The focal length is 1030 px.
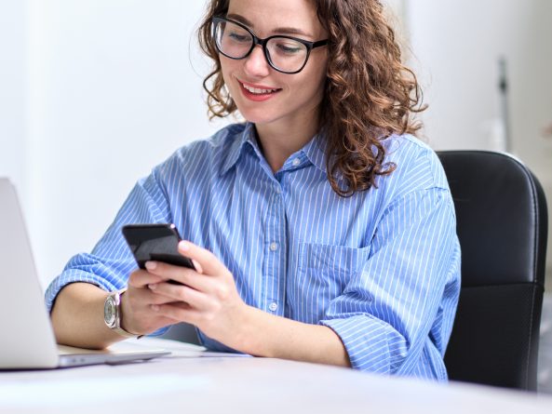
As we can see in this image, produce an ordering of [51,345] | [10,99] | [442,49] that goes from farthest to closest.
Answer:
[442,49]
[10,99]
[51,345]

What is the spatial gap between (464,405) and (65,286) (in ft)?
2.82

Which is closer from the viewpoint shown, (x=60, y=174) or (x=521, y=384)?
(x=521, y=384)

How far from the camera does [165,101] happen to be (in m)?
3.68

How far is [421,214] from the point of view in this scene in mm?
1440

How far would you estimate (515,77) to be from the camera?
425cm

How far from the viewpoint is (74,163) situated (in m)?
3.55

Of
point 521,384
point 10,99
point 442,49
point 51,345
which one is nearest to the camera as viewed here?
point 51,345

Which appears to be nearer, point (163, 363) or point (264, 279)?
point (163, 363)

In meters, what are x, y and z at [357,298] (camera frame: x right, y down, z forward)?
(0.11, 0.12, 1.37)

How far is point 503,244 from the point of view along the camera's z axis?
1.52 m

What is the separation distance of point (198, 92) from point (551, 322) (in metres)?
1.52

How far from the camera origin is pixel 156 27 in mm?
3666

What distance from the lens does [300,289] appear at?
1.50m

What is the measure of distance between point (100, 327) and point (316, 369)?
0.42 meters

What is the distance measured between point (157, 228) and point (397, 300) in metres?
0.43

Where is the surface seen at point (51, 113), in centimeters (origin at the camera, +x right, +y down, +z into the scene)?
(-78, -33, 352)

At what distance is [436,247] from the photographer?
55.9 inches

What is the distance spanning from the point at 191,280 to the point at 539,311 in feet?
1.83

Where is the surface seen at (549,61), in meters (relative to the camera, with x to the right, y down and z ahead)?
(1.12, -0.60, 4.30)

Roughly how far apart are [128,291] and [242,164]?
1.36 feet

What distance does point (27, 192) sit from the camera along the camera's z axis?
3.28 m

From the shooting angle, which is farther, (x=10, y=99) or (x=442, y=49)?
(x=442, y=49)
